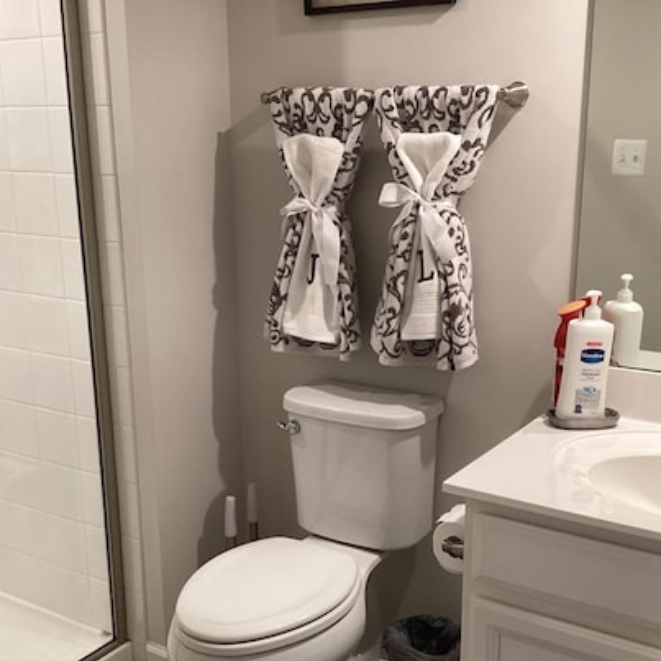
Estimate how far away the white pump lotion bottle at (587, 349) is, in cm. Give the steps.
Edge pixels: (591, 290), (581, 424)
Actual size ≈ 26.8 cm
Apparent size = √((591 - 581)² + (424 - 290)²) = 134 px
Focal length ≈ 940 px
Depth = focal length × actual size / apparent size = 940 × 26.8 / 134 = 188.0 cm
